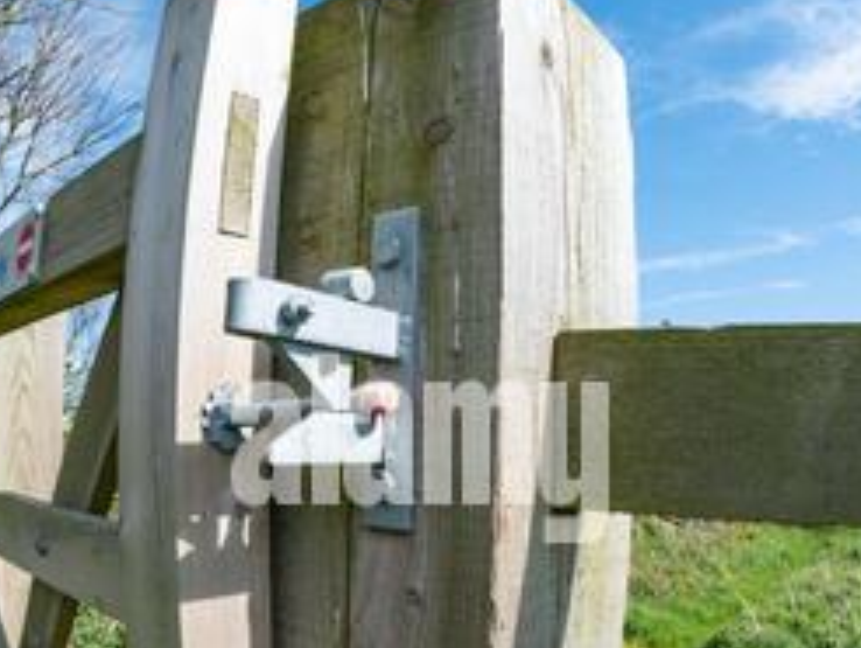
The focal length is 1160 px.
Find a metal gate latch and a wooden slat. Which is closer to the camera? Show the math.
Metal gate latch: pixel (330, 369), depth ≈ 96.6 cm
Wooden slat: pixel (215, 537), depth ≈ 107.1 cm
Comparison: 96.6 < 107.1
Closer: metal gate latch
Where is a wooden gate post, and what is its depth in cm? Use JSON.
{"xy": [463, 583], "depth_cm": 99.8}
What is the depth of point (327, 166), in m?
1.09
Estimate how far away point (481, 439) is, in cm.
97.9
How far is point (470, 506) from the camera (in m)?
0.99
